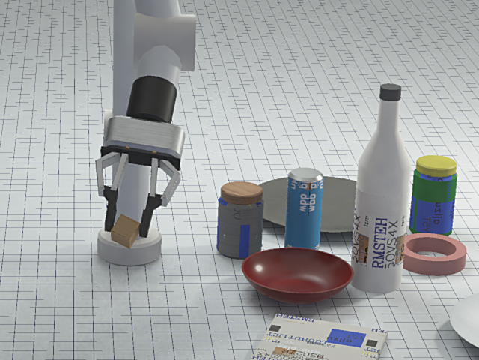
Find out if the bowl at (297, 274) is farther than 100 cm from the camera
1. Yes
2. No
1

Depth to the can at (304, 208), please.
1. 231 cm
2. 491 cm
1

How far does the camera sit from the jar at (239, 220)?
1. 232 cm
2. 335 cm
1

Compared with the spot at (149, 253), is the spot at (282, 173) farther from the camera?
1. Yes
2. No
1

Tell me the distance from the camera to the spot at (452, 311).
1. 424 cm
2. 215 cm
2

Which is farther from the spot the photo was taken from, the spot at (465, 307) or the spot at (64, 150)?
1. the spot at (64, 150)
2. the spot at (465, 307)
1

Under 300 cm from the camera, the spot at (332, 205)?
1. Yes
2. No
1

